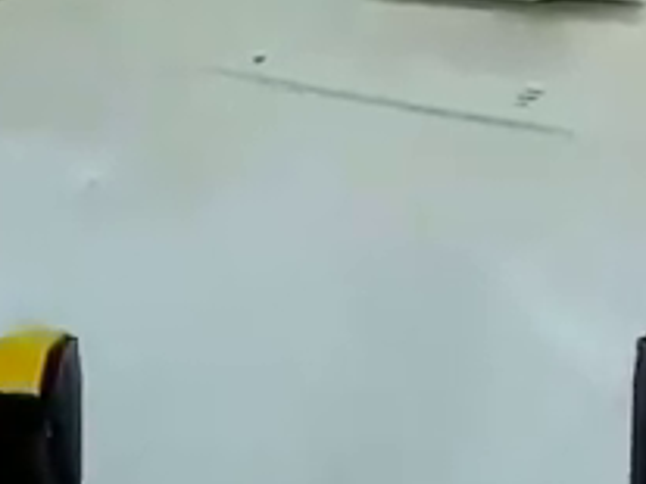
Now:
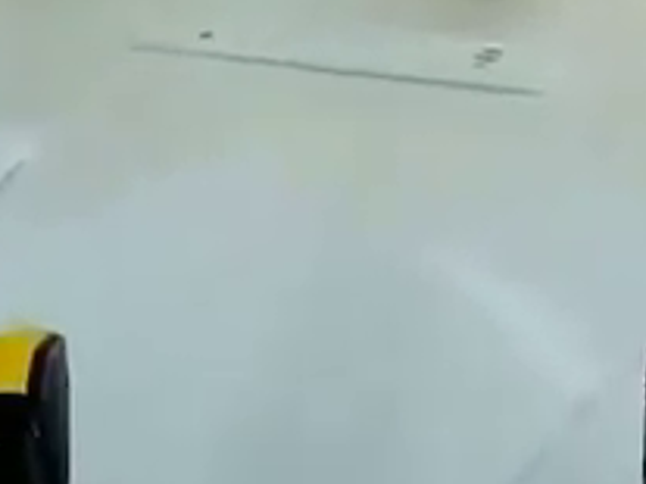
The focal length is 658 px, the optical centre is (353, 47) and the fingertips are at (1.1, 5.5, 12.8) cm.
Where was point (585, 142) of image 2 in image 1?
[612, 179]
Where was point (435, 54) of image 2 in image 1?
[470, 89]
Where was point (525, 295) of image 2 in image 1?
[558, 312]
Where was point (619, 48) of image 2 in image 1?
[643, 93]
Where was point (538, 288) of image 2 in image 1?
[569, 307]
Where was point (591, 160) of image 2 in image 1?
[617, 196]
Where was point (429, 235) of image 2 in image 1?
[458, 262]
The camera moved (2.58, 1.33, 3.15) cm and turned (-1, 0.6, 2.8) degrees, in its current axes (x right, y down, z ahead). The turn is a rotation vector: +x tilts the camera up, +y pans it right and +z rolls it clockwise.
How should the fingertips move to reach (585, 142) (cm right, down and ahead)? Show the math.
In image 1: (612, 179)
Lens distortion: too large to triangulate
Depth: about 25.6 cm
Right of the camera: about 9.5 cm
Down from the camera: about 3.9 cm
From the fingertips = (right, down, depth) - fingertips = (9.5, 3.9, 25.6) - (1.1, 5.5, 12.8) = (8.4, -1.6, 12.8) cm
Between the fingers? no
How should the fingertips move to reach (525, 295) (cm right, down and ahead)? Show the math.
In image 1: (558, 312)
Lens distortion: too large to triangulate
Depth: about 17.9 cm
Right of the camera: about 5.1 cm
Down from the camera: about 7.3 cm
From the fingertips = (right, down, depth) - fingertips = (5.1, 7.3, 17.9) - (1.1, 5.5, 12.8) = (4.0, 1.8, 5.1) cm
Between the fingers? no
